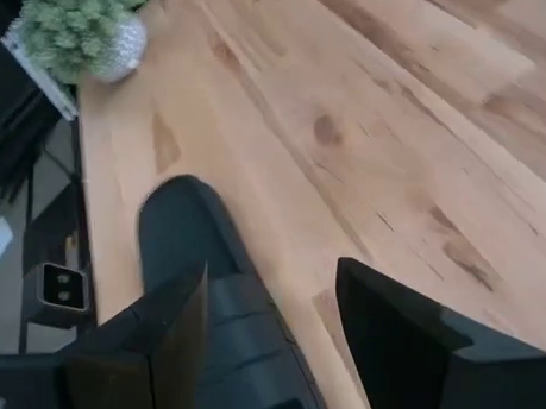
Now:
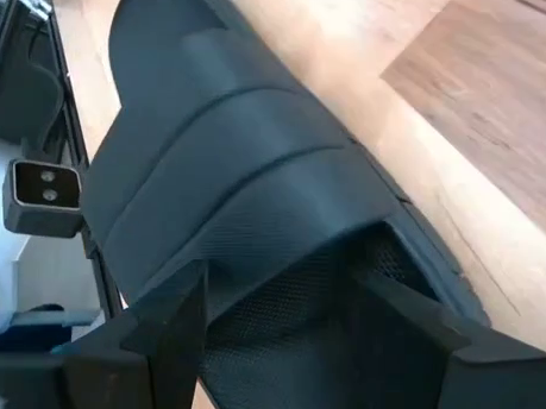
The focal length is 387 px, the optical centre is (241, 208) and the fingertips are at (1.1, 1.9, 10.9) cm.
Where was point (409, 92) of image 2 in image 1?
[325, 316]
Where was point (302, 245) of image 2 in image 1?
out of view
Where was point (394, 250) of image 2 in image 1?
out of view
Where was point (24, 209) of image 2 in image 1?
[44, 307]
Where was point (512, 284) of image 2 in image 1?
out of view
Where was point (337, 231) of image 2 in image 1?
[267, 405]
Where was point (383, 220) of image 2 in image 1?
[296, 398]
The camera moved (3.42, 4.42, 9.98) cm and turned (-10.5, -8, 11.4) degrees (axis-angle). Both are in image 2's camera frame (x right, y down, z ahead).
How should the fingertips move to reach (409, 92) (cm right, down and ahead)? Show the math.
In image 1: (325, 316)
Lens distortion: small
Without the rotation = (325, 316) rotated by (10.5, 8, -11.4) degrees = (393, 222)
Shift in y = 222 − 92 = 130 px
Pixels from centre = 222 − 208 = 14 px
Depth = (focal length × move down − pixels from centre × move ahead) ÷ shift = (387 × 4.42 − 14 × 9.98) ÷ 130 = (1710.54 − 139.72) ÷ 130 = 1570.82 ÷ 130 = 12.1 cm
Right of the camera = (x − centre x) × depth ÷ focal length = (409 − 241) × 12.1 ÷ 387 = 5.3 cm
Down from the camera = (y − centre y) × depth ÷ focal length = (92 − 208) × 12.1 ÷ 387 = -3.6 cm
Offset = (right, down, depth) − fingertips = (5.3, -3.6, 12.1) − (1.1, 1.9, 10.9) = (4.2, -5.5, 1.2) cm
If I closed now, would that point be between the fingertips? no
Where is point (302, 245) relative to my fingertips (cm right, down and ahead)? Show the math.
In image 1: out of view, so can't triangulate
Depth ≈ 9.3 cm
Right of the camera = (x − centre x) × depth ÷ focal length = (302 − 241) × 9.3 ÷ 387 = 1.5 cm
Down from the camera = (y − centre y) × depth ÷ focal length = (245 − 208) × 9.3 ÷ 387 = 0.9 cm
Offset = (right, down, depth) − fingertips = (1.5, 0.9, 9.3) − (1.1, 1.9, 10.9) = (0.4, -1.0, -1.6) cm
If I closed now, would that point be between the fingertips? maybe
